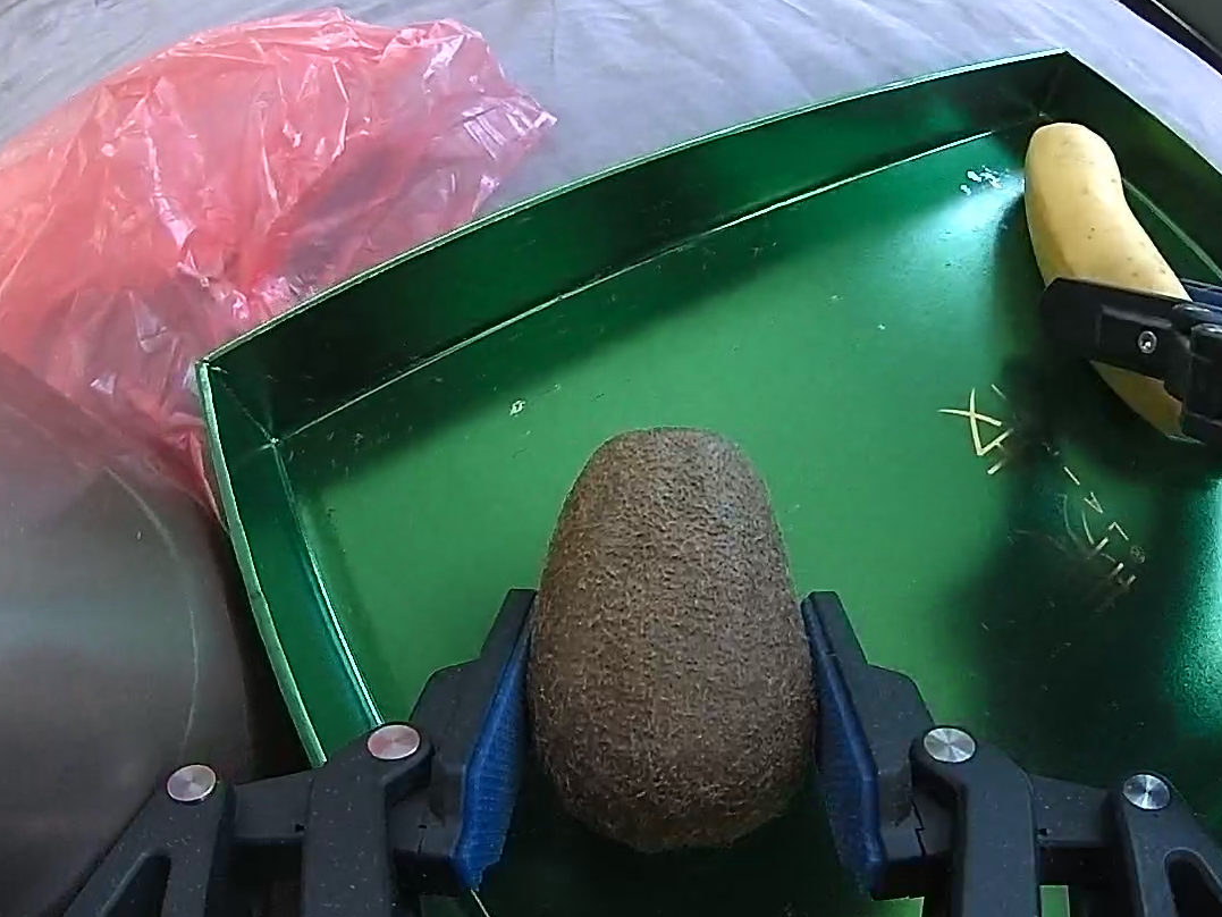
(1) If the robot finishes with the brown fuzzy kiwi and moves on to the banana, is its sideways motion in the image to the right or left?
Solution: right
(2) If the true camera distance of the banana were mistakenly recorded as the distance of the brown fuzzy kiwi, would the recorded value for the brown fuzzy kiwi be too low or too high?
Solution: too high
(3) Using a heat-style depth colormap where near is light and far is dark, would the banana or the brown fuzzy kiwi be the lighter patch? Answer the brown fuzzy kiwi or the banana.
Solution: the brown fuzzy kiwi
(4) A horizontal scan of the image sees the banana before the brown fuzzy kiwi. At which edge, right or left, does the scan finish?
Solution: left
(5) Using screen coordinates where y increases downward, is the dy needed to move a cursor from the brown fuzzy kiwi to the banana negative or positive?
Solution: negative
